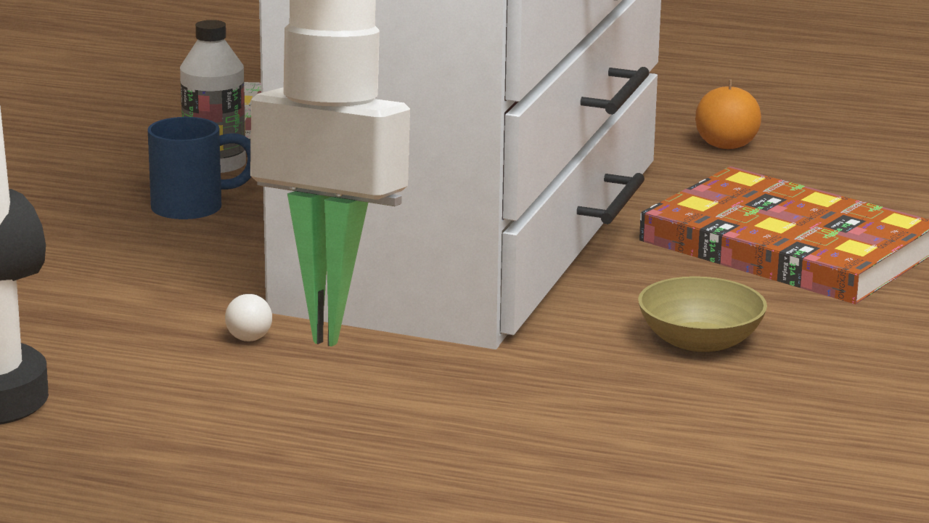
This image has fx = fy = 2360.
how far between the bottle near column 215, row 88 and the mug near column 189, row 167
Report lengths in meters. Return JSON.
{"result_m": 0.13}

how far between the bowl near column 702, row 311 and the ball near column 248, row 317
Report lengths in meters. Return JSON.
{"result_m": 0.39}

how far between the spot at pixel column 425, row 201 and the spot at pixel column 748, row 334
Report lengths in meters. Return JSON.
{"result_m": 0.29}

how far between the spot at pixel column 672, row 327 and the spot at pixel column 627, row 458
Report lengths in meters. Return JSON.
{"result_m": 0.18}

